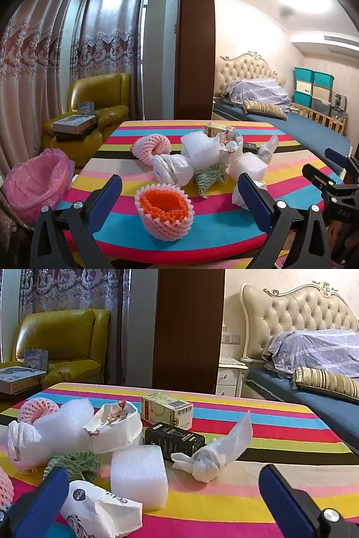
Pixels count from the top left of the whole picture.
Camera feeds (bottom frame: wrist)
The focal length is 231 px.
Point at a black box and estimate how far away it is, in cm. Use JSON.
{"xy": [174, 439], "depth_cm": 32.4}
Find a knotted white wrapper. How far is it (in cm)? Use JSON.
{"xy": [210, 460], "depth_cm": 27.9}
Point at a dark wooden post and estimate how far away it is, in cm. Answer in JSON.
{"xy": [191, 289], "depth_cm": 82.9}
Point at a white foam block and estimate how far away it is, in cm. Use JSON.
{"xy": [138, 475], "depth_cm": 23.2}
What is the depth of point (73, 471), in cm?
26.2
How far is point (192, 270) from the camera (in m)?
0.803
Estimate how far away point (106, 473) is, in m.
0.305
